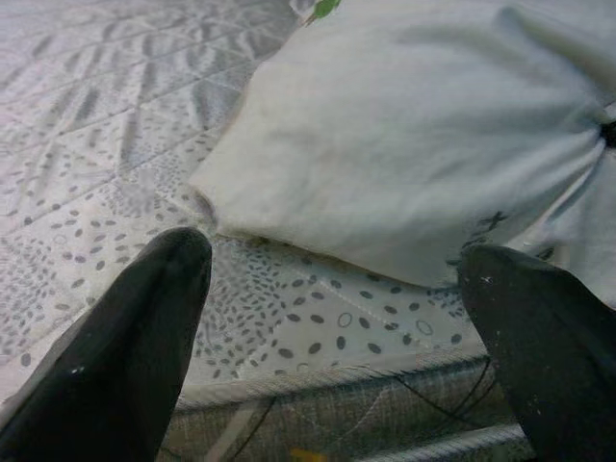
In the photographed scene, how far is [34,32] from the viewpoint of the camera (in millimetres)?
575

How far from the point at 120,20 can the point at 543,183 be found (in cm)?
69.5

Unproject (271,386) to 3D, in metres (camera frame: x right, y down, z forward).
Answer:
(-0.022, 0.081, 0.204)

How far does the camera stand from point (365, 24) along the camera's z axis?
0.245 m

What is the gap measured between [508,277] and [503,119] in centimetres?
14.6

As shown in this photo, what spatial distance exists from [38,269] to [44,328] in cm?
5.1

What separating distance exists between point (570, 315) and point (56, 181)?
370 mm

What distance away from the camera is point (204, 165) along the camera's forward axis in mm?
283

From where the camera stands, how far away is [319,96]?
234 mm

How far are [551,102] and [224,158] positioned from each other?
0.640 feet

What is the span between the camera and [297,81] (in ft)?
0.808

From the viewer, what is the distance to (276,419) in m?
0.207

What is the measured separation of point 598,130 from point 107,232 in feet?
1.050

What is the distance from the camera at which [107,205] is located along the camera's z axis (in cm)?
30.5

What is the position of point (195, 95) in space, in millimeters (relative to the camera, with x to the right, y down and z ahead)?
(-136, -159, 450)

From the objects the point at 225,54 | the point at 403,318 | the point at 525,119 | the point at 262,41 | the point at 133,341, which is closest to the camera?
the point at 133,341

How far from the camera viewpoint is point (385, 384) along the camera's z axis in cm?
21.7

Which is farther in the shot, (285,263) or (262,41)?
(262,41)

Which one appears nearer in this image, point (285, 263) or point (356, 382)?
point (356, 382)

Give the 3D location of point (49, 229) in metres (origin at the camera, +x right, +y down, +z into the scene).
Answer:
(-0.194, -0.002, 0.283)

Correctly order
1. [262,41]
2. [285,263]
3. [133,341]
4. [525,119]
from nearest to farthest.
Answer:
[133,341]
[525,119]
[285,263]
[262,41]

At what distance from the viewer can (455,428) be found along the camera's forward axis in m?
0.239

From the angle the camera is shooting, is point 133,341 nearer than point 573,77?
Yes
